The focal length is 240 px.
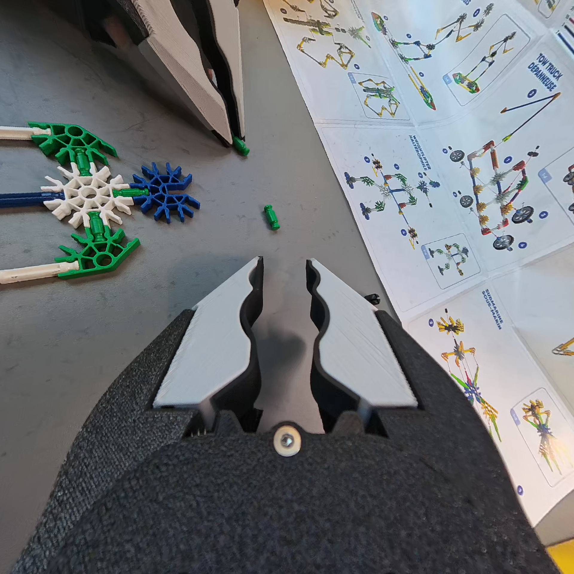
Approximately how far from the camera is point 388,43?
0.958 ft

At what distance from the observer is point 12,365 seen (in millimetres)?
104

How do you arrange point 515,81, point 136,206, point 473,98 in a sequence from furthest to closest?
point 473,98 → point 515,81 → point 136,206

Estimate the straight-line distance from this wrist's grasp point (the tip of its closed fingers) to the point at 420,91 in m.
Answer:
0.31

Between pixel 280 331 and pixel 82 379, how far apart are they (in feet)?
0.33

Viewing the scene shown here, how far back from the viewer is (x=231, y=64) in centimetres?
14.6

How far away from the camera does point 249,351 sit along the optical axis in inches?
3.05

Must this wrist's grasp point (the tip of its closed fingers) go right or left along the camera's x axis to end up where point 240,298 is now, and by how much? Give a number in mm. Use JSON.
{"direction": "left", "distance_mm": 20}

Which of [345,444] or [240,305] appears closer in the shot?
[345,444]

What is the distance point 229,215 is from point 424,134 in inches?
10.28

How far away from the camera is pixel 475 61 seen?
27.6cm

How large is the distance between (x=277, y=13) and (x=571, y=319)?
1.303 ft

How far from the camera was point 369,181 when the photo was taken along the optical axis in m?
0.22

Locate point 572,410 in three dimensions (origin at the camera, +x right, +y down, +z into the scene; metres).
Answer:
(0.265, 0.115, 0.224)

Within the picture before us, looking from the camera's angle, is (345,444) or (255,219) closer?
(345,444)

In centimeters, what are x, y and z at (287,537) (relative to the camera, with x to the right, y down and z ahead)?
(0.0, 4.1, 4.0)

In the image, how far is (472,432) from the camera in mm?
58

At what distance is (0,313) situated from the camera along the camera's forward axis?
0.350 feet

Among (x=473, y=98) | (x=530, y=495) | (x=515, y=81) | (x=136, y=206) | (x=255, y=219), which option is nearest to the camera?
(x=136, y=206)

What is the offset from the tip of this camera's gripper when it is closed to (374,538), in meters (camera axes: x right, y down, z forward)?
(0.014, 0.056, -0.113)

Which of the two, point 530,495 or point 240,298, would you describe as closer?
point 240,298

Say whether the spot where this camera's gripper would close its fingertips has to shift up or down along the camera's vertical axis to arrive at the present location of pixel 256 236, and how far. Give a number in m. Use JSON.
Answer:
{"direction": "up", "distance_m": 0.020}

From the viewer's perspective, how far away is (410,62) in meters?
0.30

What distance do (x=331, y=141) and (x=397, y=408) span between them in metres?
0.23

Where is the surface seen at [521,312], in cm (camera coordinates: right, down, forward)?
(23.8, 2.6, 24.4)

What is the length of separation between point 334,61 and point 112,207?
0.26 m

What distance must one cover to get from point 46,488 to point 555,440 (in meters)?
0.37
